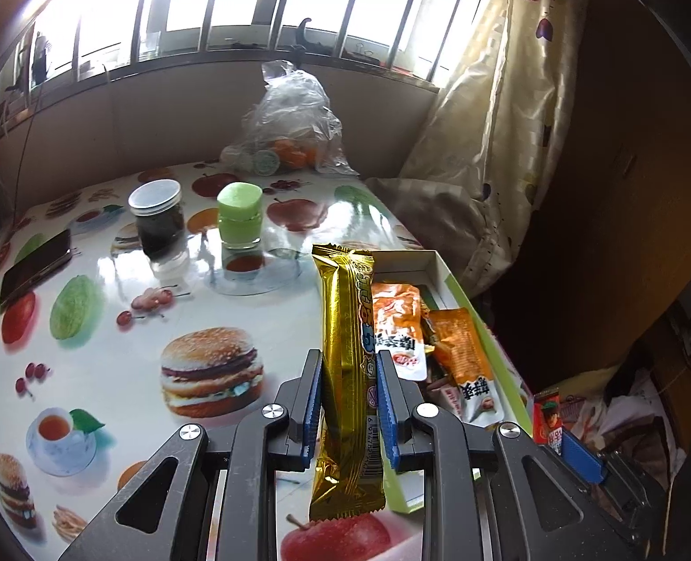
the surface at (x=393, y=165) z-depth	28 in
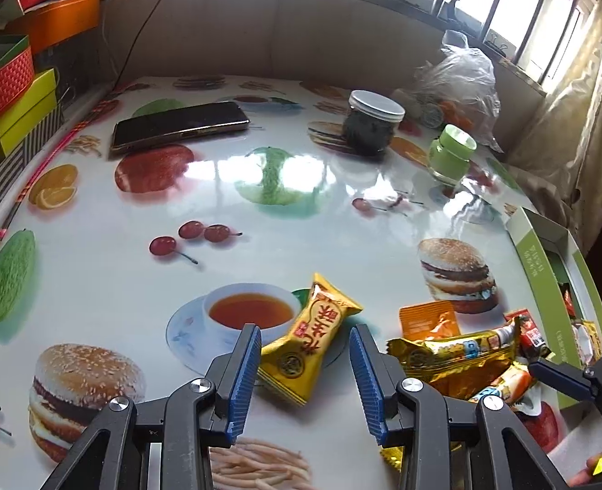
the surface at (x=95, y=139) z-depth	10 in
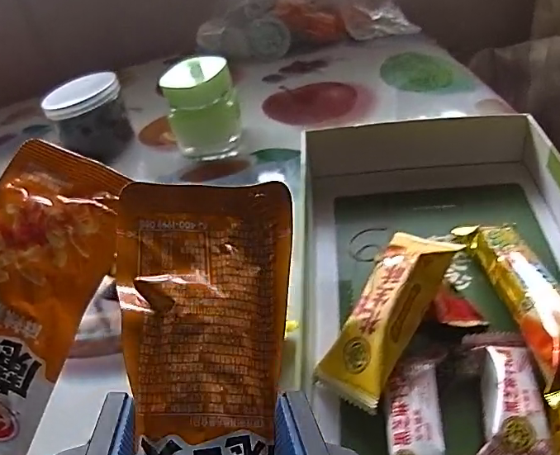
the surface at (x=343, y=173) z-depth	13 in
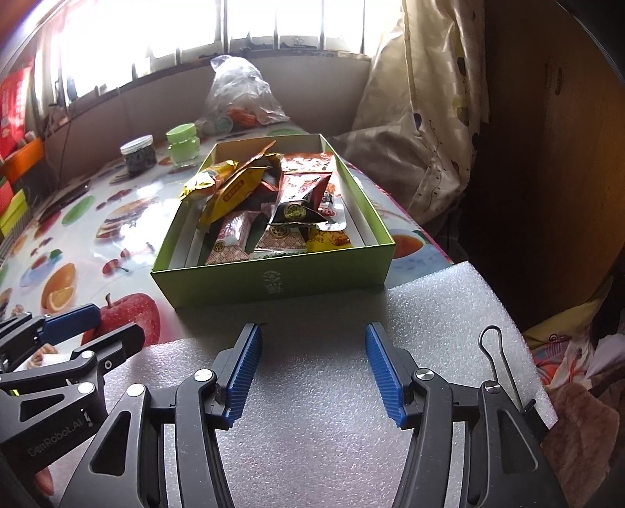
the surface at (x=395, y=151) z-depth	21 in
